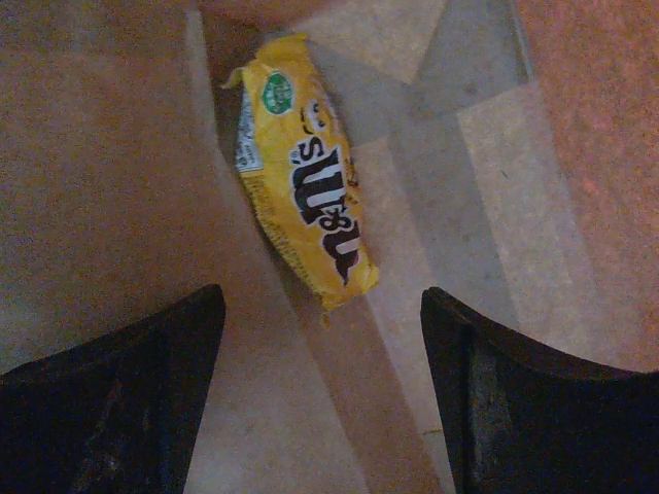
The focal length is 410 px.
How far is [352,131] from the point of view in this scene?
0.197m

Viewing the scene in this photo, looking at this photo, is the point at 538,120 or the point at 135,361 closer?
the point at 135,361

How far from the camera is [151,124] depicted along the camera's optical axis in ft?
0.457

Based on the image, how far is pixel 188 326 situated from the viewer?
0.114 metres

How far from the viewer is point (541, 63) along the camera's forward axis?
16.8cm

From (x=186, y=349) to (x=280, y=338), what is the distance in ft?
0.208

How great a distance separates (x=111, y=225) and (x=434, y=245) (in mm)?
147

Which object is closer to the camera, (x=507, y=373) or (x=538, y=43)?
(x=507, y=373)

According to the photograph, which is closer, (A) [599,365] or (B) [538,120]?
(A) [599,365]

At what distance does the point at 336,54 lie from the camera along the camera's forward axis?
0.187 metres

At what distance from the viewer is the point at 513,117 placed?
0.592ft

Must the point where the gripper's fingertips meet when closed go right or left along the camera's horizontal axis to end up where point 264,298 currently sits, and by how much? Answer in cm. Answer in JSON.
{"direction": "left", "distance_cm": 2.7}

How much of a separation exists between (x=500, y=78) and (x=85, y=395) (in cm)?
18.6

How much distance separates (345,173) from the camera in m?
0.186

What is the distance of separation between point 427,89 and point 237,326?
0.438 ft

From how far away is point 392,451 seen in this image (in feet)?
0.726

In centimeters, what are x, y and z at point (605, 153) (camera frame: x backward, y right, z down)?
(-17.4, 11.6, -3.9)

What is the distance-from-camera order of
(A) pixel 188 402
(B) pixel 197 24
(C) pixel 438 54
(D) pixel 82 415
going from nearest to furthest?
(D) pixel 82 415
(A) pixel 188 402
(B) pixel 197 24
(C) pixel 438 54

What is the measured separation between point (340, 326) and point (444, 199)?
82mm

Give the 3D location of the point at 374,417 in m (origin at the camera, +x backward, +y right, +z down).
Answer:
(-0.213, 0.020, 0.092)

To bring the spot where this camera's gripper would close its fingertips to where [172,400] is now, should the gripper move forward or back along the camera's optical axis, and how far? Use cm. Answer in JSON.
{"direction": "back", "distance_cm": 4.7}

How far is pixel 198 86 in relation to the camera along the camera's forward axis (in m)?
0.156

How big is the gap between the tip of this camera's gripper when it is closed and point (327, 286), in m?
0.034

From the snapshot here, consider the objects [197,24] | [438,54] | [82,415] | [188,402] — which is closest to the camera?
[82,415]

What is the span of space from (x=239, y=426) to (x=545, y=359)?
0.114m

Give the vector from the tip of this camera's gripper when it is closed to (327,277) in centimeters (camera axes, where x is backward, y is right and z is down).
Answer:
(-3.3, -0.1, -0.2)

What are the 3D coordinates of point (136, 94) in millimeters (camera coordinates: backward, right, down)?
(-136, -68, -51)
